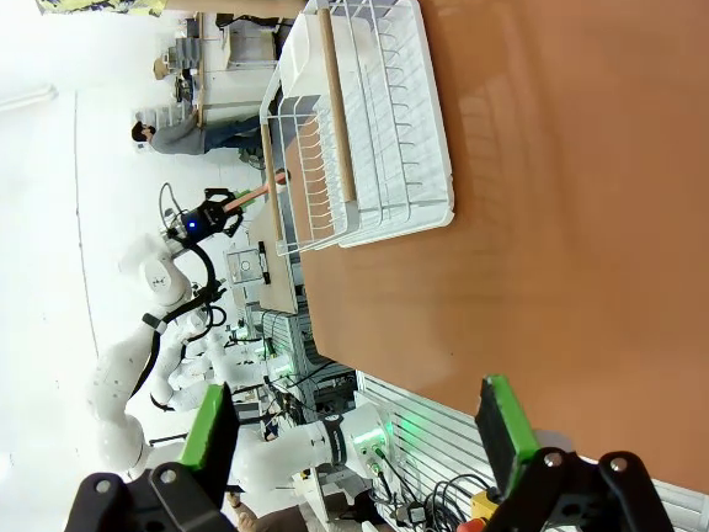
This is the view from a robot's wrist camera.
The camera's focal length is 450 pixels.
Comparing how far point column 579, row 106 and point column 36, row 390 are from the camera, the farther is point column 36, row 390.
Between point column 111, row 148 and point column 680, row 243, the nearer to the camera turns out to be point column 680, row 243.
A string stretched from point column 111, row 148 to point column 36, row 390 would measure 6.9 ft.
